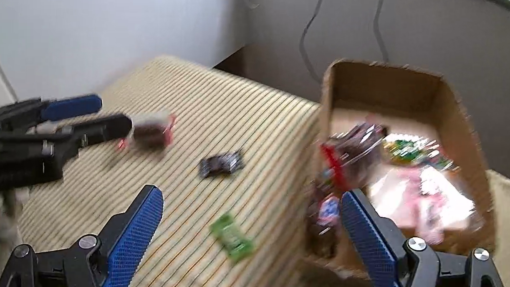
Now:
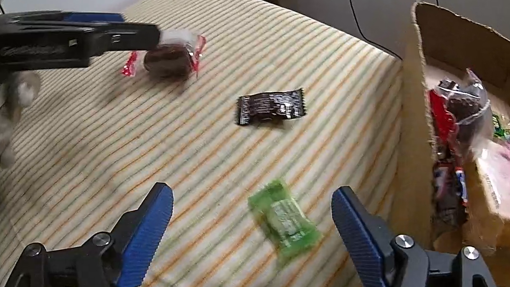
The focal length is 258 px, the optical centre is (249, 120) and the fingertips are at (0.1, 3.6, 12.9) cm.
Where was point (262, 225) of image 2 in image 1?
[218, 242]
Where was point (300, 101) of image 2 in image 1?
[239, 160]
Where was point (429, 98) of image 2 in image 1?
[320, 150]
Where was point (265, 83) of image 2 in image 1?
[218, 147]
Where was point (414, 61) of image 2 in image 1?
[322, 119]
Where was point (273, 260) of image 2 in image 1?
[227, 262]
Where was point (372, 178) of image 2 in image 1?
[295, 204]
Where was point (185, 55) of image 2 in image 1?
[160, 132]
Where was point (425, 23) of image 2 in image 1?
[344, 76]
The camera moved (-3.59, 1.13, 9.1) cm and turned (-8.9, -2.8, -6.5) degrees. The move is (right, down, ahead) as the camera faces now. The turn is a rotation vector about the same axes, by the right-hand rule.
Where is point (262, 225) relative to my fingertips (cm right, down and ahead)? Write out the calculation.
In image 1: (218, 242)
Lens distortion: too large to triangulate
Depth by eye ~ 14.4 cm
Right of the camera ~ 0.8 cm
Down from the camera ~ 6.2 cm
Offset = (right, down, depth) - fingertips = (0.8, 6.2, 14.4) - (0.1, 3.6, 12.9) = (0.7, 2.6, 1.5) cm
If I closed now, would that point be between the fingertips? no
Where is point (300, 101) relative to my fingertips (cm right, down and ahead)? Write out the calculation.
In image 1: (239, 160)
Lens distortion: small
With the camera's turn undone = (239, 160) rotated by (8.9, 2.8, 6.5) degrees = (250, 119)
Parallax in x = 250 - 300 = -50 px
Pixels from centre = 250 - 249 = 1 px
Depth = (focal length * move right - pixels from centre * move ahead) / parallax = (258 * (-3.59) - 1 * 9.1) / (-50) = (-926.22 - 9.1) / (-50) = -935.32 / (-50) = 18.7 cm
Right of the camera = (x - centre x) * depth / focal length = (300 - 249) * 18.7 / 258 = 3.7 cm
Down from the camera = (y - centre y) * depth / focal length = (101 - 120) * 18.7 / 258 = -1.4 cm
Offset = (right, down, depth) - fingertips = (3.7, -1.4, 18.7) - (0.1, 3.6, 12.9) = (3.6, -5.0, 5.8) cm
If I closed now, would that point be between the fingertips? no
